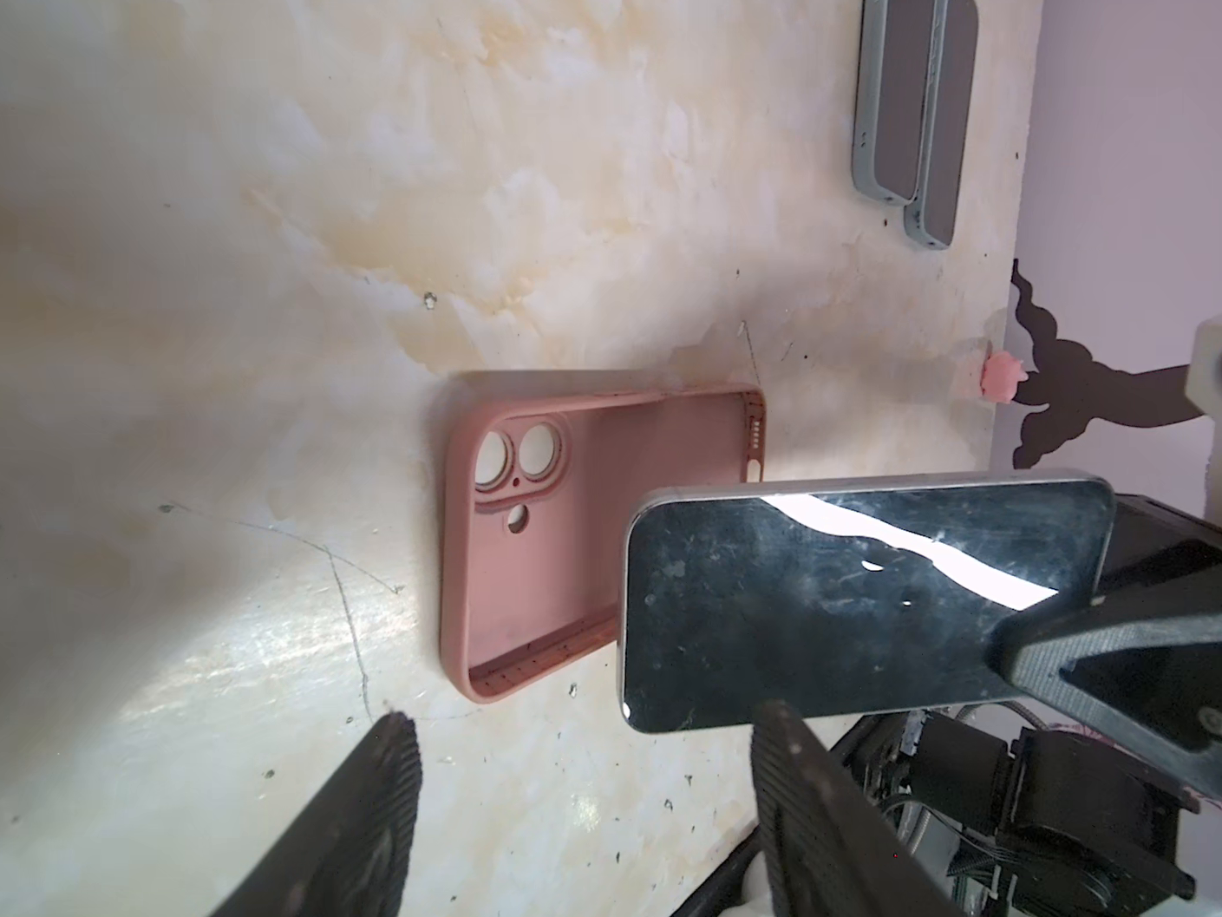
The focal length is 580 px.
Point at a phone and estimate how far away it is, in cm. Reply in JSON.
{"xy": [819, 594], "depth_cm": 16.4}
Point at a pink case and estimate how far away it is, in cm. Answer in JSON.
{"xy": [530, 586], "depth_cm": 17.0}
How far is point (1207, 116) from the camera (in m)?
0.546
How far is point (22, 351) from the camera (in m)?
0.090
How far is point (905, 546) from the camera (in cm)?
16.4
